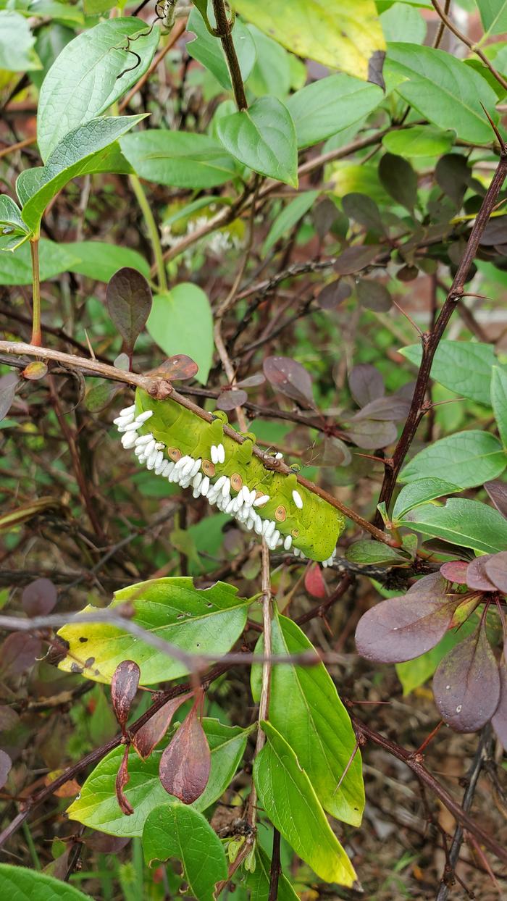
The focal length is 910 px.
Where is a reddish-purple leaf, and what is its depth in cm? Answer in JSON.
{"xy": [404, 625], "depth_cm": 16.8}
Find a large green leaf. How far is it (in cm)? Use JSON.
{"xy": [313, 723], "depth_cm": 18.8}
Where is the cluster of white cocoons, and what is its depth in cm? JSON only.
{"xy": [202, 482], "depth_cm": 18.5}
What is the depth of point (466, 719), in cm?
16.1
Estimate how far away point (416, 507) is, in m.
0.185
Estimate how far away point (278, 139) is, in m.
0.190
